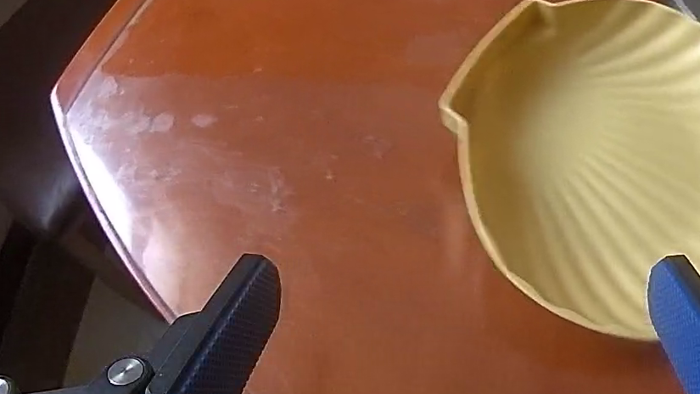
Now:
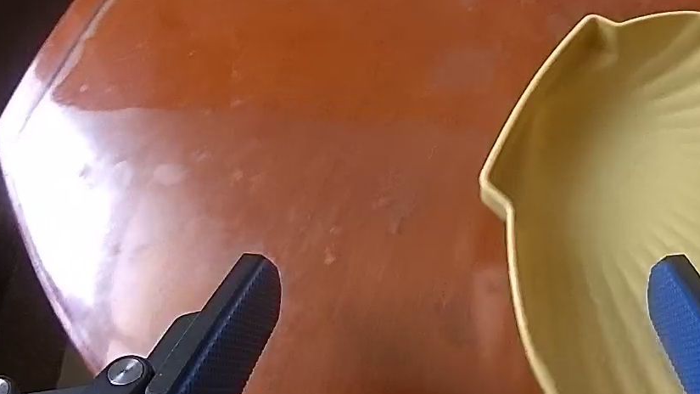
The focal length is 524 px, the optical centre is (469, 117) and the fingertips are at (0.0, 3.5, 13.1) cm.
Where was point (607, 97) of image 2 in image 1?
[549, 62]
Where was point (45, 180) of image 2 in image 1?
[100, 129]
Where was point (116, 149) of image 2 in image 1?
[159, 103]
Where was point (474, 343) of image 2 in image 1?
[443, 239]
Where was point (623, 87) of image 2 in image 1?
[562, 55]
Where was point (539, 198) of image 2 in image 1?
[491, 135]
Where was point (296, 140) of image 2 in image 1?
[301, 95]
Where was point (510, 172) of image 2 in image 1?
[465, 109]
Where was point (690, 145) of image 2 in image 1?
[619, 101]
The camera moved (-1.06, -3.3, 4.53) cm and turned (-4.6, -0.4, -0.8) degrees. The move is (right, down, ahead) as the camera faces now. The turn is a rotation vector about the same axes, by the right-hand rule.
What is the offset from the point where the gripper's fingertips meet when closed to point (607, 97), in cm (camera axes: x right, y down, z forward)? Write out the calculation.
Same point in image 1: (549, 62)
Lens distortion: small
With the camera's turn undone = (549, 62) rotated by (4.6, 0.4, 0.8) degrees = (555, 20)
Parallax in y = 20 − 97 = -77 px
Pixels from centre = 20 − 117 = -97 px
Depth = (focal length × move down − pixels from centre × move ahead) ÷ parallax = (524 × (-3.3) − (-97) × 4.53) ÷ (-77) = (-1729.2 − (-439.41)) ÷ (-77) = -1289.79 ÷ (-77) = 16.8 cm
Right of the camera = (x − centre x) × depth ÷ focal length = (607 − 469) × 16.8 ÷ 524 = 4.4 cm
Down from the camera = (y − centre y) × depth ÷ focal length = (97 − 117) × 16.8 ÷ 524 = -0.6 cm
From the fingertips = (right, down, depth) − fingertips = (4.4, -0.6, 16.8) − (0.0, 3.5, 13.1) = (4.4, -4.1, 3.7) cm
Would closing now pinch that exact spot? no
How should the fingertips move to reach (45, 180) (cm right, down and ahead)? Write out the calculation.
Same point in image 1: (100, 129)
Lens distortion: too large to triangulate
Depth ≈ 13.4 cm
Right of the camera ≈ -14.4 cm
Down from the camera ≈ 2.1 cm
From the fingertips = (right, down, depth) − fingertips = (-14.4, 2.1, 13.4) − (0.0, 3.5, 13.1) = (-14.4, -1.4, 0.3) cm
Would closing now pinch that exact spot? no
